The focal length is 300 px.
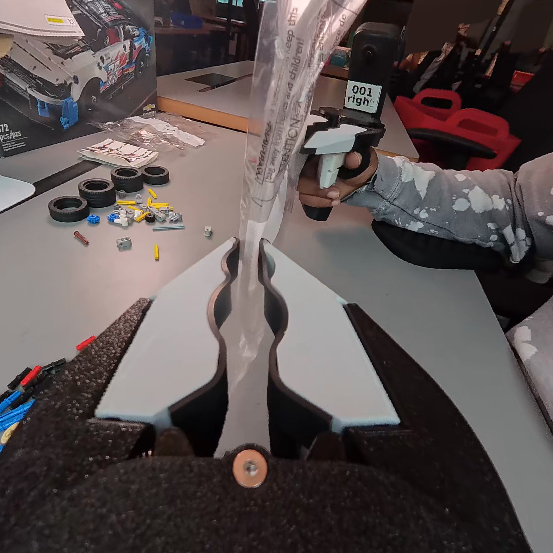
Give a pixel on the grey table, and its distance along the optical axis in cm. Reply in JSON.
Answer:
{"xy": [6, 295], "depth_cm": 24.5}

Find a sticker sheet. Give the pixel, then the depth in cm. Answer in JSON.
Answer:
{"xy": [119, 152], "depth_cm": 49.0}

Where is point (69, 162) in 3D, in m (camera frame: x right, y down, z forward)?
(-0.332, -0.182, 0.449)

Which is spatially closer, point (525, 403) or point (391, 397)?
point (391, 397)

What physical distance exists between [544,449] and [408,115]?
113.0 centimetres

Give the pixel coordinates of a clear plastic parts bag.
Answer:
[294, 81]

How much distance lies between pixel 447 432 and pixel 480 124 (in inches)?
45.74

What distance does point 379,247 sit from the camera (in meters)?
0.44

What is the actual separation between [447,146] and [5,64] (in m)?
0.98

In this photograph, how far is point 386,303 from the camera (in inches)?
13.77

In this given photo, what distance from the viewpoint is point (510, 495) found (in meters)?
0.22

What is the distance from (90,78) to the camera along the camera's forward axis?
1.649 feet

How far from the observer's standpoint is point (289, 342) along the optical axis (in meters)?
0.08

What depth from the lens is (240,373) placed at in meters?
0.24

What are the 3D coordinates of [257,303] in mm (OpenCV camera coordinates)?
(-12, 14, 159)

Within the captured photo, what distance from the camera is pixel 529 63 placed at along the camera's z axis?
4.18 metres

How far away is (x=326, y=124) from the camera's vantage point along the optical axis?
32.3cm

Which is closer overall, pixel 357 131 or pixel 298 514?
pixel 298 514

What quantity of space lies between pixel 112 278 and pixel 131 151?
12.60 inches

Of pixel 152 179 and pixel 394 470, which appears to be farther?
pixel 152 179
